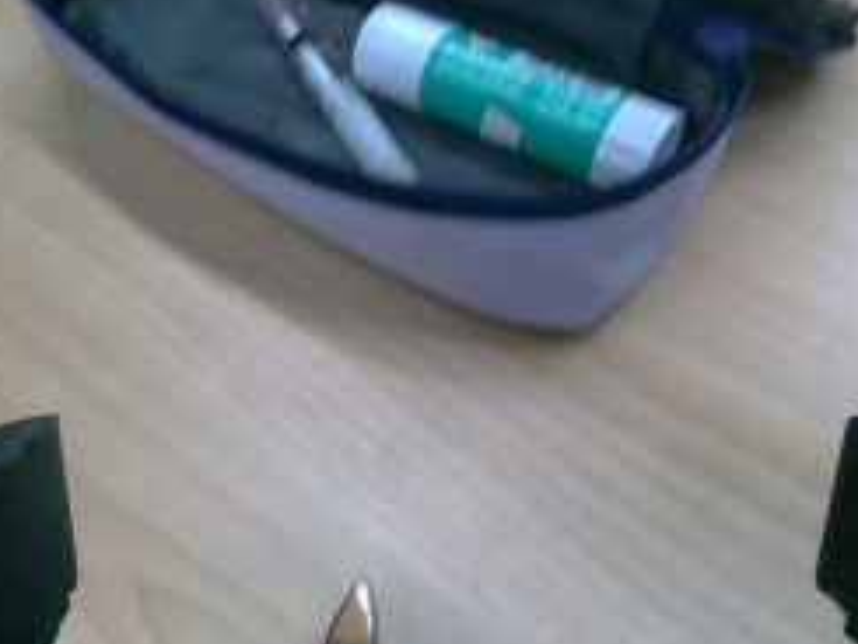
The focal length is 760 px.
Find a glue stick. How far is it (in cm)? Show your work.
Position in the image: (534, 106)
Edge pixels: (497, 145), (531, 54)
Apparent size = sqrt((531 - 497)^2 + (145 - 54)^2) = 97 px
True size: about 2.6 cm
Depth = focal length * true size / apparent size = 760 * 2.6 / 97 = 20.4 cm
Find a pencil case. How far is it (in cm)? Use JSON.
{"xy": [523, 243], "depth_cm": 17.0}
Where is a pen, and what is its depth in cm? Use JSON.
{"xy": [358, 138], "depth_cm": 22.4}
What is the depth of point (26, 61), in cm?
27.6
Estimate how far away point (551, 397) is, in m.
0.186
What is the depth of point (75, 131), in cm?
25.2
